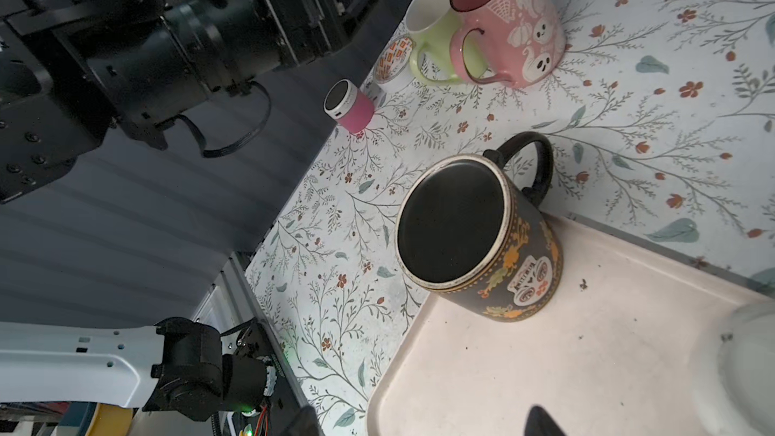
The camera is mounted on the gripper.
[request] If the photo is cropped starting at the lower edge, would the pink mug at 502,5 be removed before the black mug at 478,243?
[reply] No.
[request] Were the pink mug at 502,5 dragged directly toward the gripper, would it drift right or left in this view?
[reply] Left.
